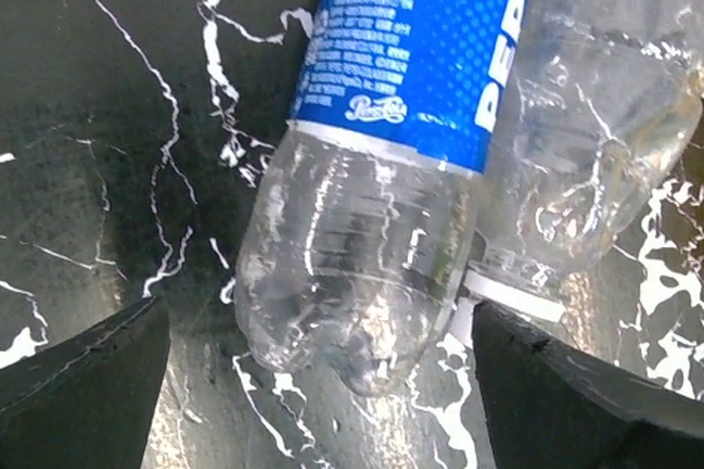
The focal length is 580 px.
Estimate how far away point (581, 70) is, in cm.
15.3
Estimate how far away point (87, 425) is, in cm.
10.0
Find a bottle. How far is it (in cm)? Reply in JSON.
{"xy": [354, 250], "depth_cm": 14.3}
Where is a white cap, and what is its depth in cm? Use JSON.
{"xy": [526, 302], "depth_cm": 17.0}
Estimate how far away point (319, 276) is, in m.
0.145
